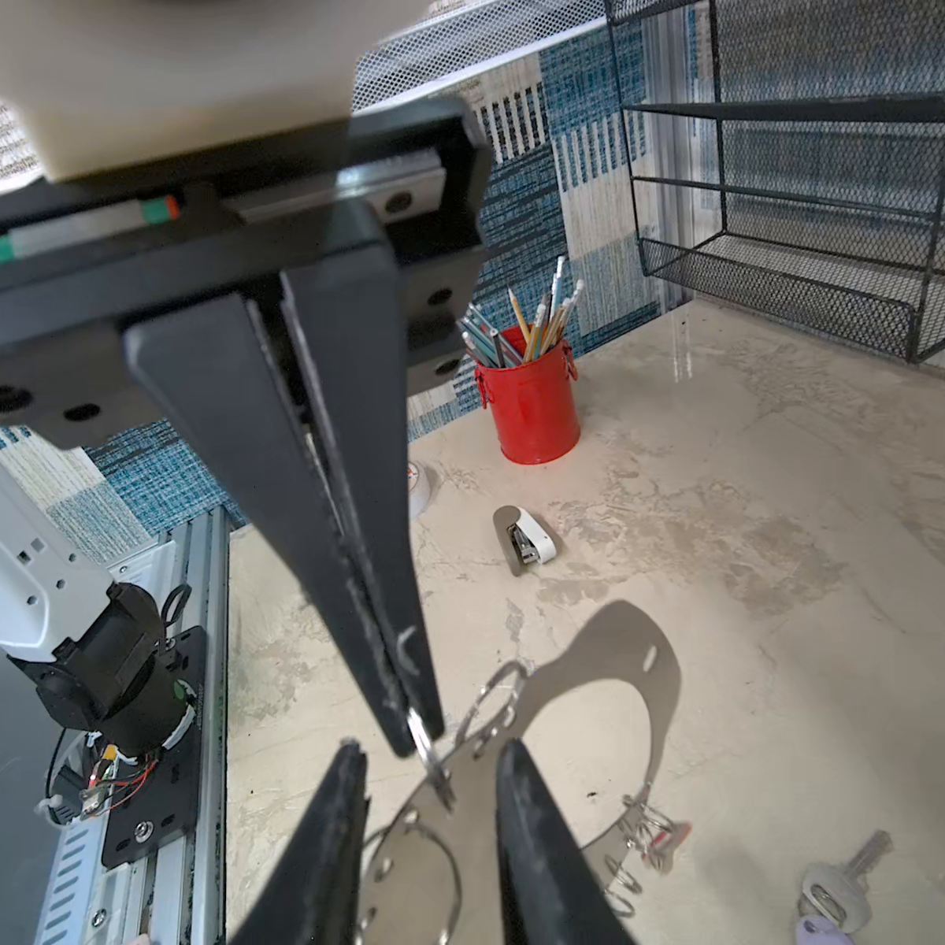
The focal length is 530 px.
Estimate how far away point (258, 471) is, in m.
0.09
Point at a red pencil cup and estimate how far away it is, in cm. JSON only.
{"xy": [528, 391], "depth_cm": 53.8}
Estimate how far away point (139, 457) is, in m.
0.69
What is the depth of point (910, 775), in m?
0.28
